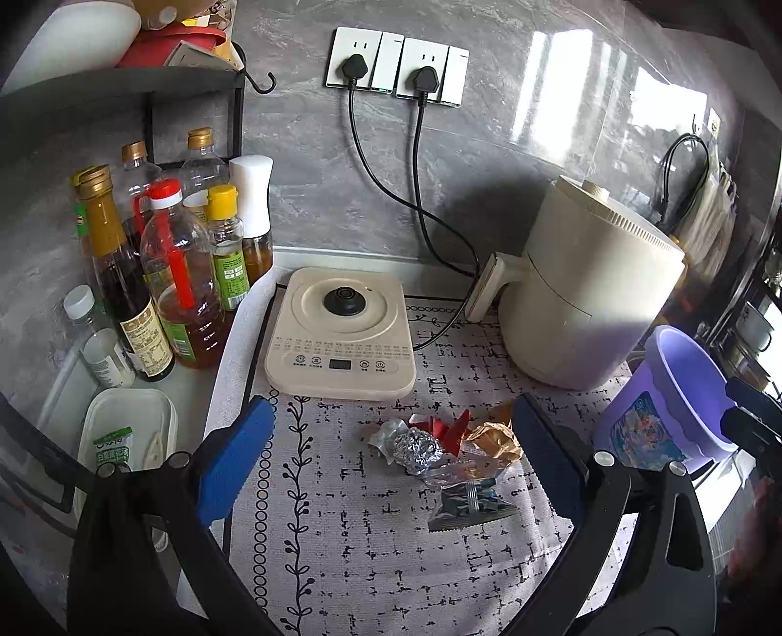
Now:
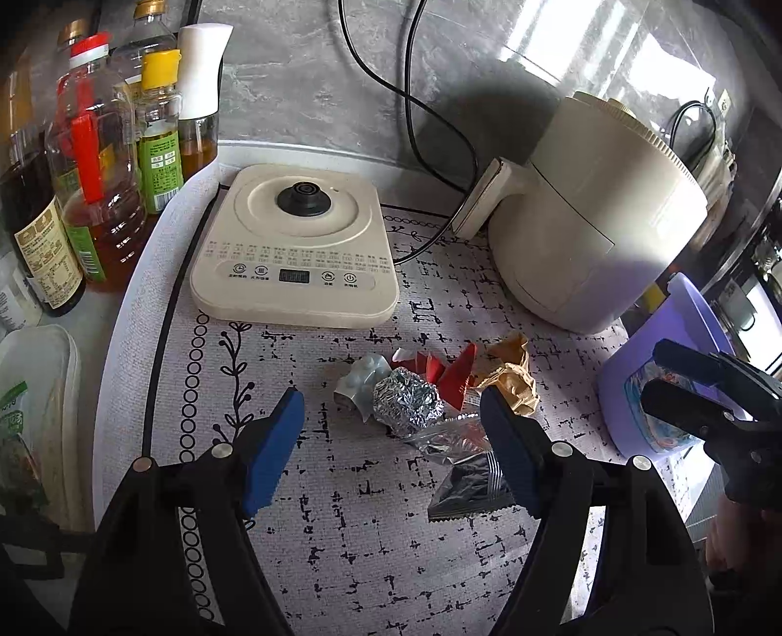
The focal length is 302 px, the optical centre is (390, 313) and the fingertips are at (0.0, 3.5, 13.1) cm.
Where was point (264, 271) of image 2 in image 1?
[318, 361]
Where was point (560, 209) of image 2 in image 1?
[545, 293]
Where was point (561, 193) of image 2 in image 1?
[546, 280]
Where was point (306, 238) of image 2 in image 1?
[348, 334]
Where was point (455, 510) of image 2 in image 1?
[446, 524]
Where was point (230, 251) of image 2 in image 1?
[292, 345]
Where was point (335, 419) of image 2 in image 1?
[369, 462]
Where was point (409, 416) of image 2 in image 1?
[415, 458]
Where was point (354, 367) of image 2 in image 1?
[382, 427]
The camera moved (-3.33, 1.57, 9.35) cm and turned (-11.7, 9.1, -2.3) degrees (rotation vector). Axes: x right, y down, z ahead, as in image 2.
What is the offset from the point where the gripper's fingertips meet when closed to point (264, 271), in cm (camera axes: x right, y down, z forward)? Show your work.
In image 1: (318, 361)
Lens distortion: too large to triangulate
Estimated depth ≈ 21.6 cm
Right of the camera ≈ -9.7 cm
Down from the camera ≈ -3.2 cm
Offset = (right, down, depth) − fingertips = (-9.7, -3.2, 21.6) − (0.0, 3.5, 13.1) = (-9.7, -6.7, 8.5) cm
Would the fingertips close on that exact spot? no
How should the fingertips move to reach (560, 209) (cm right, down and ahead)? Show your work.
In image 1: (545, 293)
Lens distortion: too large to triangulate
Estimated depth ≈ 25.4 cm
Right of the camera ≈ 17.0 cm
Down from the camera ≈ -10.4 cm
Offset = (right, down, depth) − fingertips = (17.0, -10.4, 25.4) − (0.0, 3.5, 13.1) = (17.0, -13.9, 12.3) cm
Would the fingertips close on that exact spot? no
